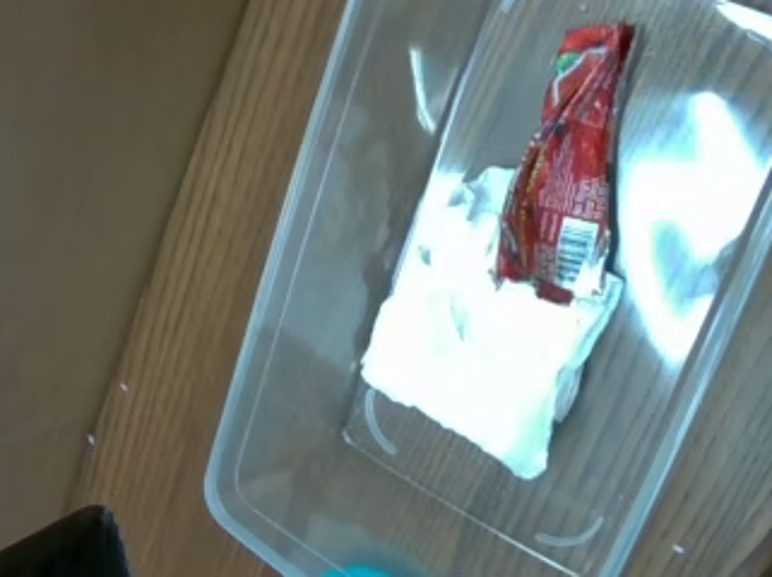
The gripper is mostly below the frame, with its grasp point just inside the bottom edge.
> Find: distance between gripper tips and the white napkin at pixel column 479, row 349. (in m) Just the number.
0.308
